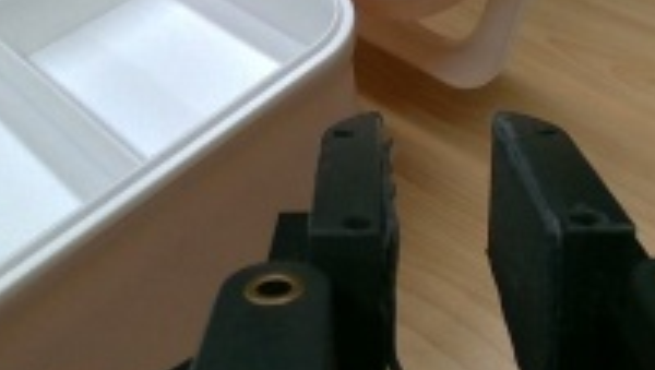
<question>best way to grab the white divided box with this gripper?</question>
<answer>Straddle one of its thin walls or the divider with the two fingers and close gently so the box doesn't tip or slip.</answer>
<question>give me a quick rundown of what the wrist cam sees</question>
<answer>Two black gripper fingers point into the frame over a light wood-grain surface. A white box with inner compartments is on the left, and part of a translucent pinkish plastic item with a rounded edge shows at the top.</answer>
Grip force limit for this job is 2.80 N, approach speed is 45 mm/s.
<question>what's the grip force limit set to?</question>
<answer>The grip force limit is set to 2.80 N.</answer>
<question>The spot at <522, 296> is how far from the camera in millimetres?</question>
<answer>86 millimeters</answer>
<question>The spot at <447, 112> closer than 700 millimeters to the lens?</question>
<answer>yes</answer>
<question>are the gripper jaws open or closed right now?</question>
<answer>The jaws are open, with nothing held between them.</answer>
